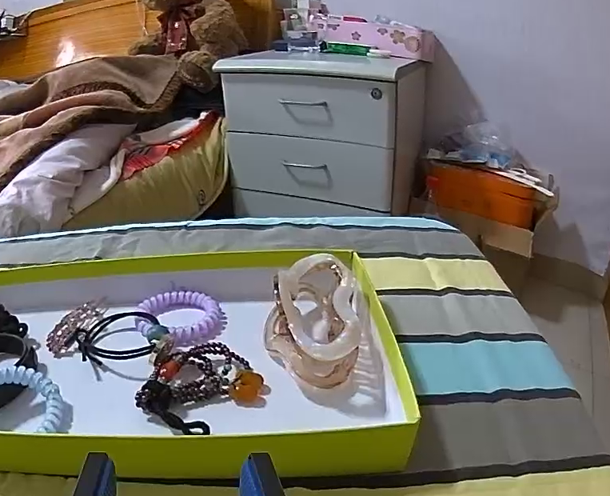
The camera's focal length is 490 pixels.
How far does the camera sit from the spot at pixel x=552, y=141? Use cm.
125.4
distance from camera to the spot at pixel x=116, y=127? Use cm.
98.5
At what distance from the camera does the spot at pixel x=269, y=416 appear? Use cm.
23.1
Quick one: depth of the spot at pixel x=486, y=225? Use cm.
118.0
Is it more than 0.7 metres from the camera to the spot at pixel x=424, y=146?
yep
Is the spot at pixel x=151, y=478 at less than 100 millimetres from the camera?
nope
